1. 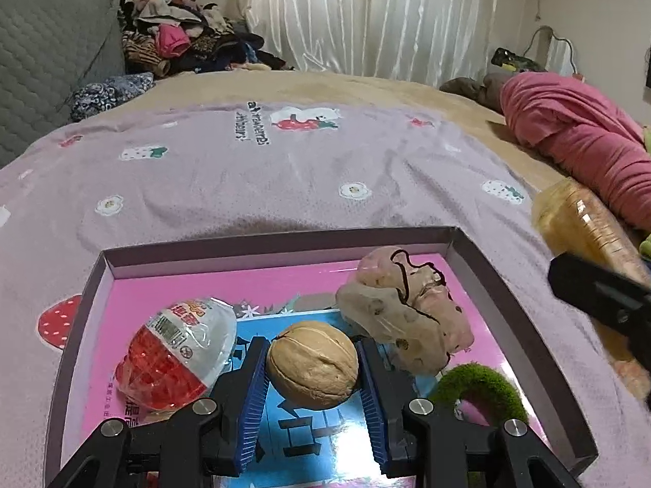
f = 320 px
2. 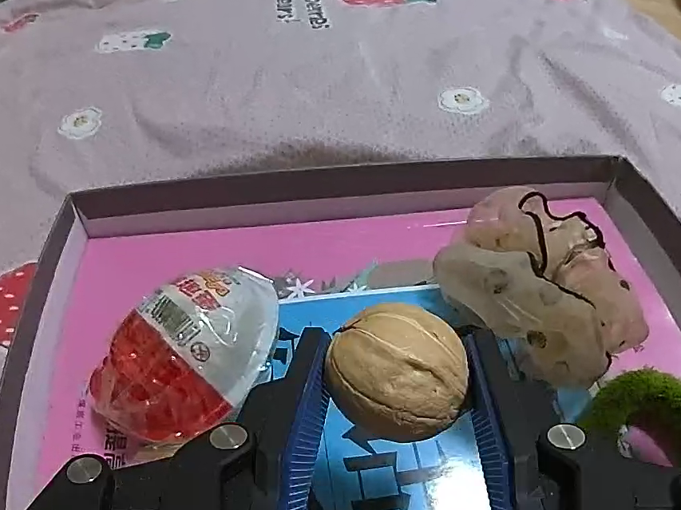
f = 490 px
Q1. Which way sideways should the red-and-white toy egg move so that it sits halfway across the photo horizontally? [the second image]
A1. Right

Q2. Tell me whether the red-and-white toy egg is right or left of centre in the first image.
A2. Left

